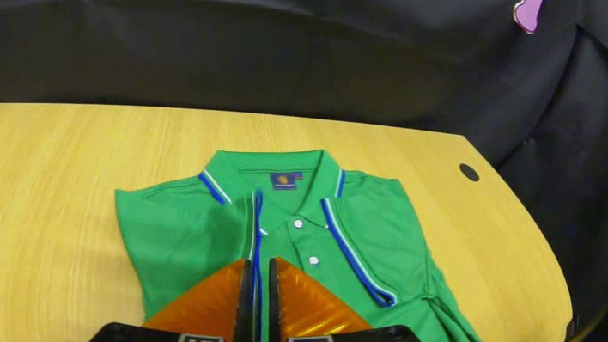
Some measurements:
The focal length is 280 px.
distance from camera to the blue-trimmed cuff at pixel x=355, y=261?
Roughly 24.7 centimetres.

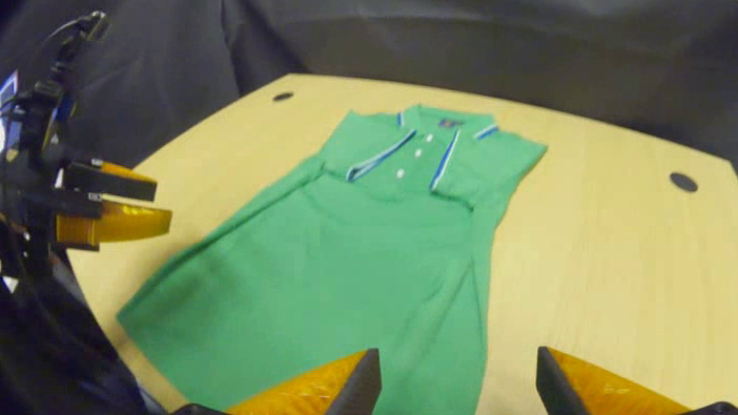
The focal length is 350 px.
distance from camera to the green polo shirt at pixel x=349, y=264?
Roughly 34.6 centimetres.

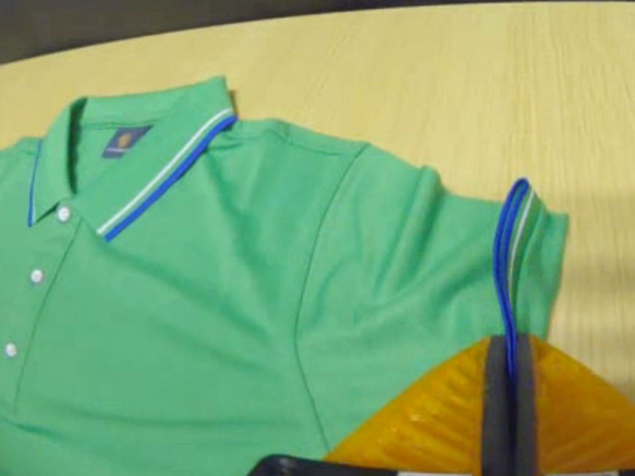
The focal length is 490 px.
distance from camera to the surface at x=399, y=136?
Roughly 21.9 centimetres.

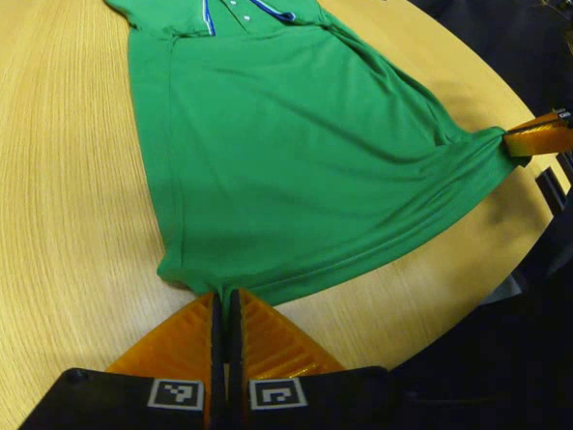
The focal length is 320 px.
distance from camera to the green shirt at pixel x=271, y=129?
Roughly 22.7 centimetres.

